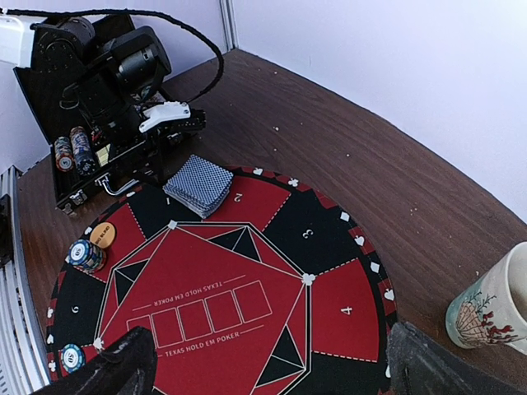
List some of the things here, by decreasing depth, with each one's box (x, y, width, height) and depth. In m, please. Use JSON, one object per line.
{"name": "poker chip stack", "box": [54, 137, 20, 35], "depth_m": 0.459}
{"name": "poker chip stack", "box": [70, 127, 26, 49], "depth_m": 0.447}
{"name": "poker chip stack", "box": [163, 155, 70, 64], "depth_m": 0.393}
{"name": "poker chip stack", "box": [66, 239, 41, 34], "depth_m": 0.325}
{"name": "round red poker mat", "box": [47, 168, 350, 227], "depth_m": 0.325}
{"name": "poker chip stack", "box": [61, 344, 25, 30], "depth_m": 0.266}

